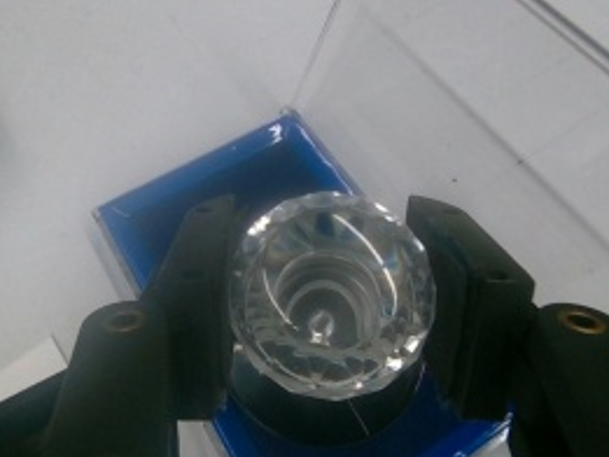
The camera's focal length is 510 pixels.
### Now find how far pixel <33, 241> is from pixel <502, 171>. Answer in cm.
18.9

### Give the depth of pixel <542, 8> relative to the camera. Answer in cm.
26.0

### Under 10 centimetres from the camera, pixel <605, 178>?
no

